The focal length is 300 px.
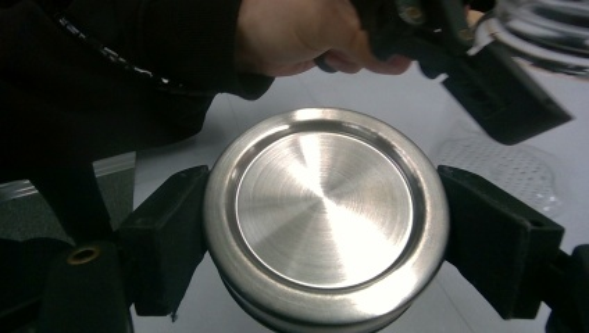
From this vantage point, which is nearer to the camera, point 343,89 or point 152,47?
point 152,47

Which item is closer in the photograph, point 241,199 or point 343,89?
point 241,199

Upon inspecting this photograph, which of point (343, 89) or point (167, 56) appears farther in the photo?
point (343, 89)

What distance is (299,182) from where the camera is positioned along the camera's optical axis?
0.085 meters

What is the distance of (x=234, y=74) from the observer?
20.5cm

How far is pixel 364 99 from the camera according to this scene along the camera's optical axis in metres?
0.351

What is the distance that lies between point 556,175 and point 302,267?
11.45 inches

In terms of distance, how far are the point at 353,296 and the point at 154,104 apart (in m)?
0.230

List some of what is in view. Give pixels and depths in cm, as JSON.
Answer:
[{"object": "round brushed-metal lid", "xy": [325, 215], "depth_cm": 8.0}]

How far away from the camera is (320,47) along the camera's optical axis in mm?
170

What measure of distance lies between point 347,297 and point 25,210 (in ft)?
4.730

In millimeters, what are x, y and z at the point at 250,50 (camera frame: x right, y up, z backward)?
(-28, 77, -198)

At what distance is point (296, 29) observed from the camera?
0.170m

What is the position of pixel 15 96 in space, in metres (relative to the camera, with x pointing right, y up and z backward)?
(-0.198, 0.051, -0.214)

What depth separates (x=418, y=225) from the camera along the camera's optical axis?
0.252 ft

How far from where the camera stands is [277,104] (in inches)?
14.04

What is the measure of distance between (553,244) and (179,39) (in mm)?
210

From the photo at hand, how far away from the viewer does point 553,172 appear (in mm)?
259
